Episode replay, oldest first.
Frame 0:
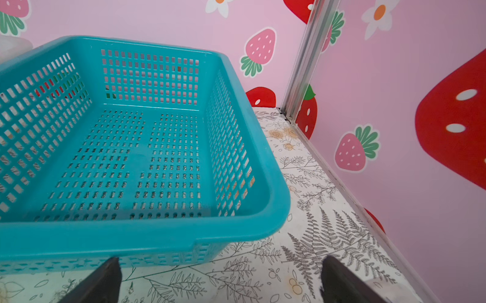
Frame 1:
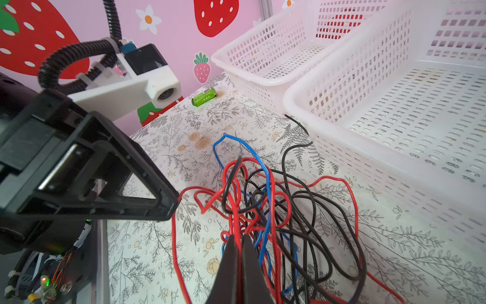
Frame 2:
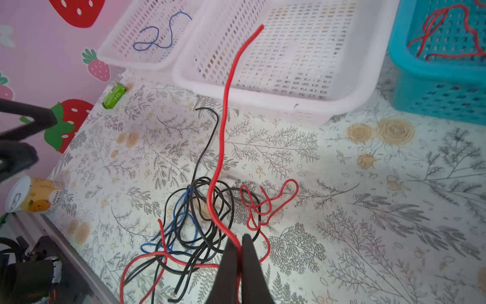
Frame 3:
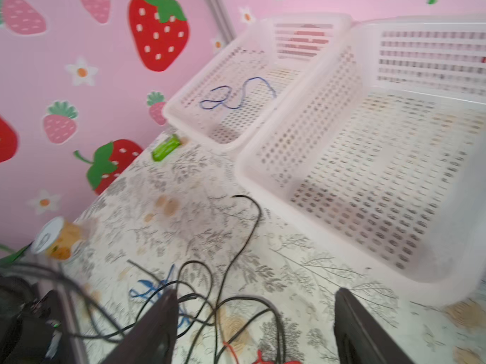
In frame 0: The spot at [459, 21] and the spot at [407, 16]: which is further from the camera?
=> The spot at [407, 16].
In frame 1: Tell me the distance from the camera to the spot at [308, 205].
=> The spot at [308, 205] sits about 23 cm away.
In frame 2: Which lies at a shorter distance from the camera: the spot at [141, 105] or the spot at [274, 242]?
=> The spot at [274, 242] is closest.
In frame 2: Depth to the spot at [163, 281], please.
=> It's roughly 26 cm from the lens.
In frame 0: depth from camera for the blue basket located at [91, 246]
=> I'd say 8 cm.
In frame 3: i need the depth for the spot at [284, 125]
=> Close to 35 cm.
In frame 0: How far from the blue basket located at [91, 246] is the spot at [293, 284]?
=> Close to 18 cm.
